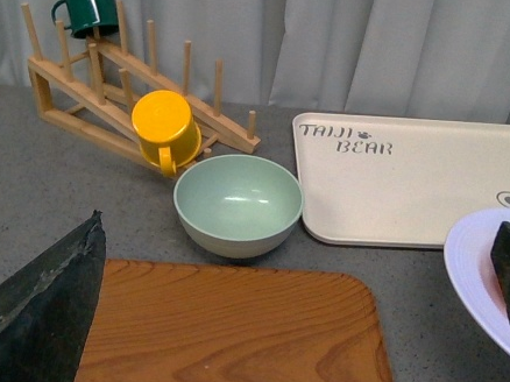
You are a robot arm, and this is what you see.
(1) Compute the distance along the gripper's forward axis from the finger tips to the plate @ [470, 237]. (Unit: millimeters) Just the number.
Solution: 246
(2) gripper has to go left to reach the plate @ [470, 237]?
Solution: No
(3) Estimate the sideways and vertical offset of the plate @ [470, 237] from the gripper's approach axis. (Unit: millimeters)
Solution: 190 to the right, 212 down
